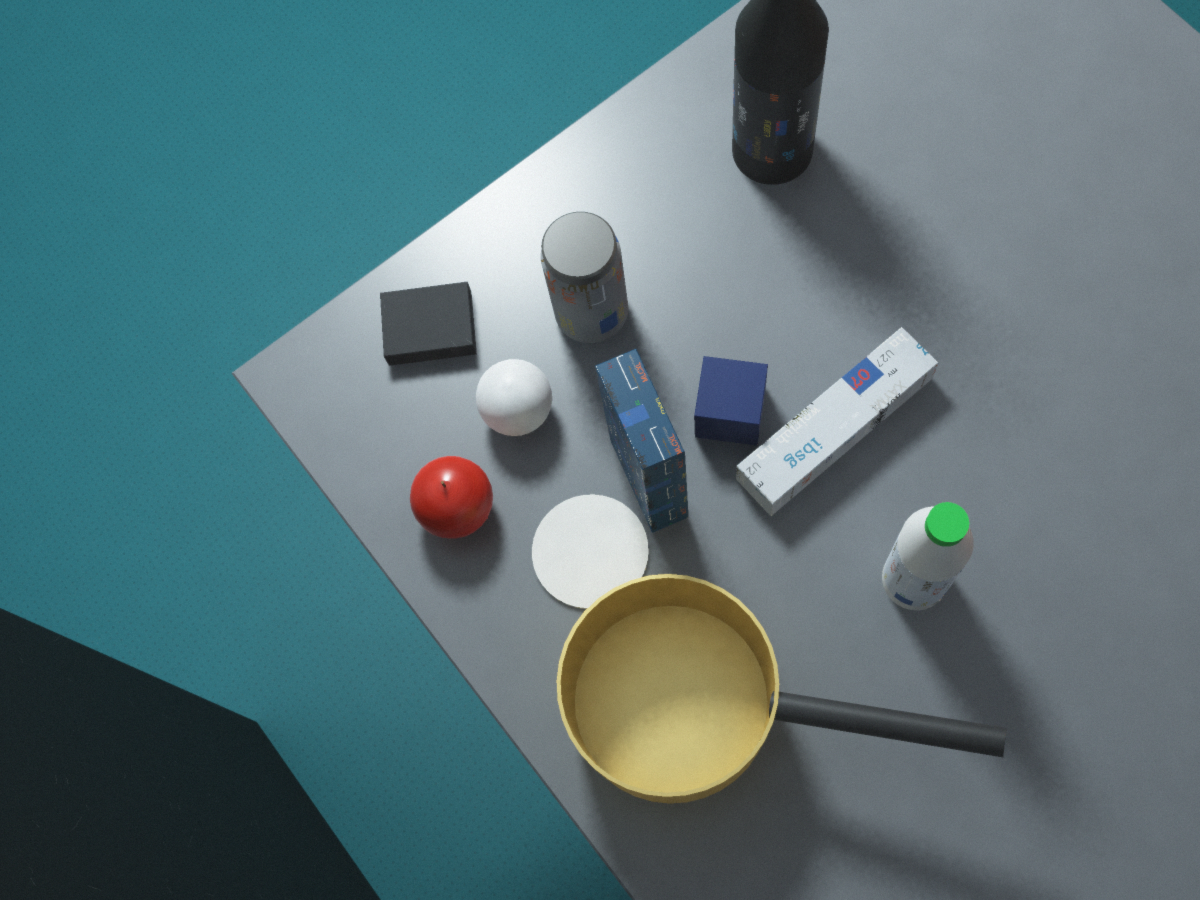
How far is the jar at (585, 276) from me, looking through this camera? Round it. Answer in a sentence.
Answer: The jar at (585, 276) has a depth from the camera of 114 centimetres.
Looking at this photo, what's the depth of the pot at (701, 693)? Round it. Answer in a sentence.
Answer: From the look of it, the pot at (701, 693) is 115 centimetres from the camera.
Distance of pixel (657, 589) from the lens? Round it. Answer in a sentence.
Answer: Pixel (657, 589) has a depth from the camera of 113 centimetres.
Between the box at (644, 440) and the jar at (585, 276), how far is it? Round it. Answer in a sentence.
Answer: From the jar at (585, 276) to the box at (644, 440) it is 17 centimetres.
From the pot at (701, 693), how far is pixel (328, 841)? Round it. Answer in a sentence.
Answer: The direct distance between the pot at (701, 693) and pixel (328, 841) works out to 102 centimetres.
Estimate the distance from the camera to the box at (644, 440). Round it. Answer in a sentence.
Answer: Relative to the camera, the box at (644, 440) sits at a depth of 104 centimetres.
